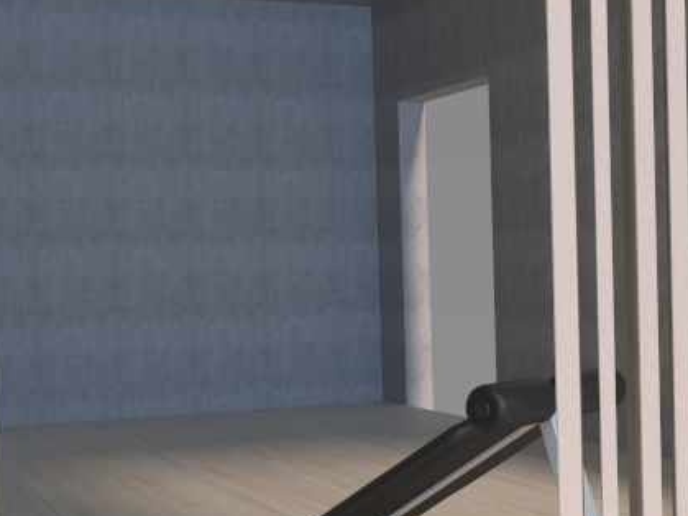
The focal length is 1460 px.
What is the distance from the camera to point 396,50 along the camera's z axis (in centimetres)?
992

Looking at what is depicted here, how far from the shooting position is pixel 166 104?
9859mm

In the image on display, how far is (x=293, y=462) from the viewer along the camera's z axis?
7.18m

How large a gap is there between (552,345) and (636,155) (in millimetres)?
6960

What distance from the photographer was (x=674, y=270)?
1.00m

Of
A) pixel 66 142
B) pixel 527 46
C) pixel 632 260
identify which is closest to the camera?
pixel 632 260

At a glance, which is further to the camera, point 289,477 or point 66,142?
point 66,142

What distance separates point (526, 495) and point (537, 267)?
92.8 inches

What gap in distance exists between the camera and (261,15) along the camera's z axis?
10.1 metres

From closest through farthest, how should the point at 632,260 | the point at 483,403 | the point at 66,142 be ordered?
1. the point at 632,260
2. the point at 483,403
3. the point at 66,142

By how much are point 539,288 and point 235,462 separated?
6.43 ft

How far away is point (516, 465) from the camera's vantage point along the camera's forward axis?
674cm

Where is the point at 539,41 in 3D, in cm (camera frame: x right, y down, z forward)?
(107, -118, 794)

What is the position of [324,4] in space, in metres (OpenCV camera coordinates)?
(-0.12, -1.75, 10.23)

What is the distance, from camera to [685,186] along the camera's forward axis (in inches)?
39.4

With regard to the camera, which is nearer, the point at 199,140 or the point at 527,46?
the point at 527,46

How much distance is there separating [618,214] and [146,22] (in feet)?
13.0

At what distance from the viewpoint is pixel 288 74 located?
33.3 ft

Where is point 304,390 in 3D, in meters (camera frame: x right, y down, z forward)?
(-0.27, 0.92, 10.14)

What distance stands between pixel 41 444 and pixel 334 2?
370cm

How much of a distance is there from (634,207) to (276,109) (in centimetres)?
919

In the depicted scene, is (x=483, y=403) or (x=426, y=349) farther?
(x=426, y=349)

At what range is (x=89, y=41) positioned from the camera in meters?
9.70
